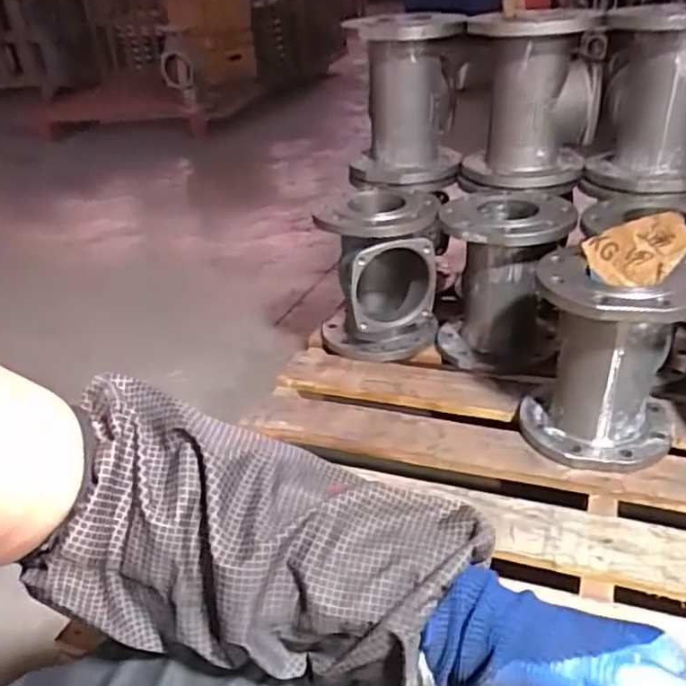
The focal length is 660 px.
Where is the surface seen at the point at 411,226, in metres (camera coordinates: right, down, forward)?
(0.109, -0.176, 1.068)

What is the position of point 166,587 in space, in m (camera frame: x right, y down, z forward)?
(-0.085, 0.118, 0.305)

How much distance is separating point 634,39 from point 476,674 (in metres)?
1.055

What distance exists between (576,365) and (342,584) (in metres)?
0.658

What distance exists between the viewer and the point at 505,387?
3.525 feet

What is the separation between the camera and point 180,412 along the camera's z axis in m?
0.330

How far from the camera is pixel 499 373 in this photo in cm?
110.2

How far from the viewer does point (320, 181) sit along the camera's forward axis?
2.408m

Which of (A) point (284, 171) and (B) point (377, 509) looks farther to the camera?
(A) point (284, 171)

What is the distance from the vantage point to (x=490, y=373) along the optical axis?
43.81 inches

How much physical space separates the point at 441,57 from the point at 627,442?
0.689m

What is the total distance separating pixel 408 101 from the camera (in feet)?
3.923

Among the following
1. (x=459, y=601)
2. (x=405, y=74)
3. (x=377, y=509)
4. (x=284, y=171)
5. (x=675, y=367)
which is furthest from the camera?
(x=284, y=171)

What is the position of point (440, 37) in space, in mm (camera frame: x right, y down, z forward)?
(151, -459, 1086)

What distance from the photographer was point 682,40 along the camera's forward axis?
3.201 feet

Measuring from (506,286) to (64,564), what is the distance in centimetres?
89.0

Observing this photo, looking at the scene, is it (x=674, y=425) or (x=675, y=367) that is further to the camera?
(x=675, y=367)

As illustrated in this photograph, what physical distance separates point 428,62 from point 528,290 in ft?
1.338

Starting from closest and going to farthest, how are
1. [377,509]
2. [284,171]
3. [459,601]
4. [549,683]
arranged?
[549,683] < [459,601] < [377,509] < [284,171]

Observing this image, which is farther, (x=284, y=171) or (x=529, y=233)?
(x=284, y=171)

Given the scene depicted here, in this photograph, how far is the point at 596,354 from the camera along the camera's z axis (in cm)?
84.3

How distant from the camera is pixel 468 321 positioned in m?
1.141

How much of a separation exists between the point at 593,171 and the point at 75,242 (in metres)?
1.608
